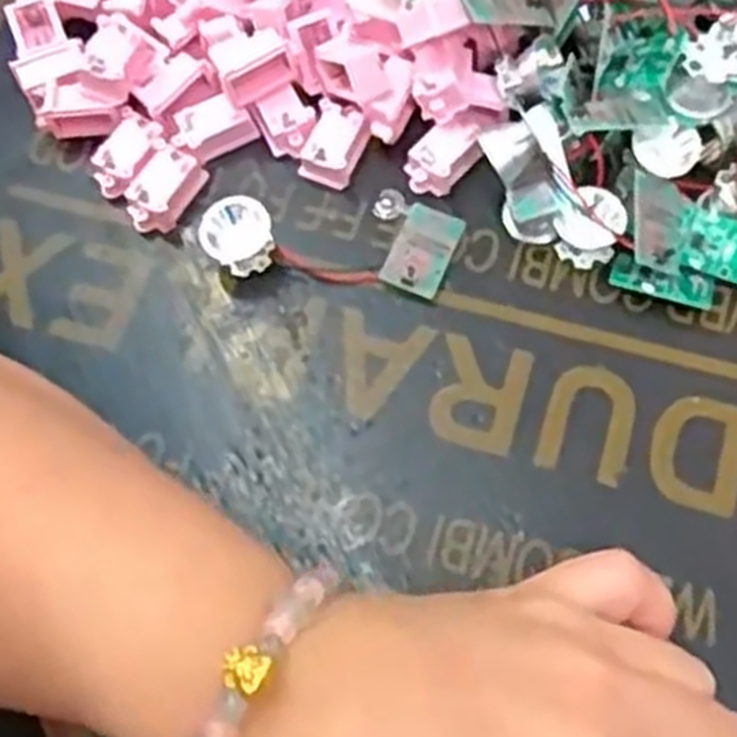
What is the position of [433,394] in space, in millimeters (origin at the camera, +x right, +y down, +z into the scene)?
(21, 8, 348)

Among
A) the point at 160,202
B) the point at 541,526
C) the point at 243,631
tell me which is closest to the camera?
the point at 243,631

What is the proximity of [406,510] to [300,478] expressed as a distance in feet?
0.12

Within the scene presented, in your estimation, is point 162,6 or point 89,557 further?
point 162,6

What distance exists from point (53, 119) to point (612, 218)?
0.20m

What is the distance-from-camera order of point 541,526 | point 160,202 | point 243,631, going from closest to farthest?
point 243,631
point 541,526
point 160,202

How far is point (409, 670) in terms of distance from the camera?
25.3 centimetres

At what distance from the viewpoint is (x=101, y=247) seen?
14.70 inches

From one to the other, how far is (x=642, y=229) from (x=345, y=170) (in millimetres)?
102

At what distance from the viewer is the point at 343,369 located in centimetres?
35.3

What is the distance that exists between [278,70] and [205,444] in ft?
0.43

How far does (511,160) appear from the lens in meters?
0.34

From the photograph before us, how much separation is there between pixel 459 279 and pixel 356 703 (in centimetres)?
15.9

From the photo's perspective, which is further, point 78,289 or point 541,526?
point 78,289

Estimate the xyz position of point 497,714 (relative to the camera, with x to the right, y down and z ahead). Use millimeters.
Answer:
(29, 77, 244)

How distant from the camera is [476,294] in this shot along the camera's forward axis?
0.36 metres

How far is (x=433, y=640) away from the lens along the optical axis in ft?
0.86

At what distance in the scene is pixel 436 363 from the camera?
1.153 ft

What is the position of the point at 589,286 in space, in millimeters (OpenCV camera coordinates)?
(74, -27, 358)

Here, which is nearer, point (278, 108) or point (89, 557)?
point (89, 557)

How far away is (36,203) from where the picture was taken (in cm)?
38.2

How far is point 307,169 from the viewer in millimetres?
374

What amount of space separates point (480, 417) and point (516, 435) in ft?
0.04
